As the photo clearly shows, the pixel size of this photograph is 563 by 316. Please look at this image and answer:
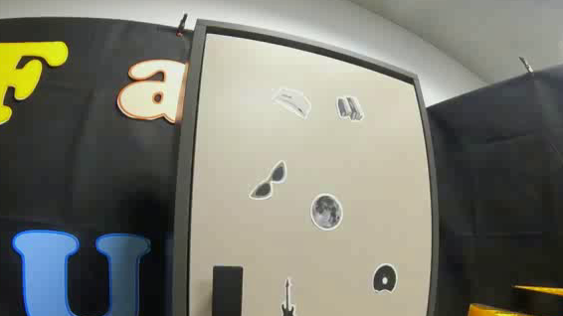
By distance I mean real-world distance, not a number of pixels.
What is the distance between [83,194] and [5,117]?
1.069 ft

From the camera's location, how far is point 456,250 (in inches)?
41.62

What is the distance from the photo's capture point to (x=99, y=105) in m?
0.719

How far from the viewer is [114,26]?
32.13 inches

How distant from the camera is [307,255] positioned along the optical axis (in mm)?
354

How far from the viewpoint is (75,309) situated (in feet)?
1.717

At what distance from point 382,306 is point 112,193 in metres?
0.628

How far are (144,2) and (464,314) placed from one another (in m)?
1.698

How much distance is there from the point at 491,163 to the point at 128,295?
130.8cm

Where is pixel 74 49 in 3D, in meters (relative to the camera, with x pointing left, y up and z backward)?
(0.556, 0.396, -0.726)

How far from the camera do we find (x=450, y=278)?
102.6 centimetres

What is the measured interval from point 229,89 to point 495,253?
110.6cm

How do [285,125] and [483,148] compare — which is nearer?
[285,125]

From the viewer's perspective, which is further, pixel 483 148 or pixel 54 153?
pixel 483 148

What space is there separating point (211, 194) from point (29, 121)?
0.627 metres

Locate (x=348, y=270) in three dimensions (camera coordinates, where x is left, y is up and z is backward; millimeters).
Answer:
(-88, -156, -369)

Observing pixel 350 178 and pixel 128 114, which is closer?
pixel 350 178

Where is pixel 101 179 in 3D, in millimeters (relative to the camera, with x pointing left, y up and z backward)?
(418, -40, -663)

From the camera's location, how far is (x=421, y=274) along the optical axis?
16.31 inches

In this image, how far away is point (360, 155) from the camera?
430mm

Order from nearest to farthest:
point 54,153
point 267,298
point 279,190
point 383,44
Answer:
point 267,298
point 279,190
point 54,153
point 383,44

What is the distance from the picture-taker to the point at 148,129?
0.766 m

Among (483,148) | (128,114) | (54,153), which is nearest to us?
(54,153)
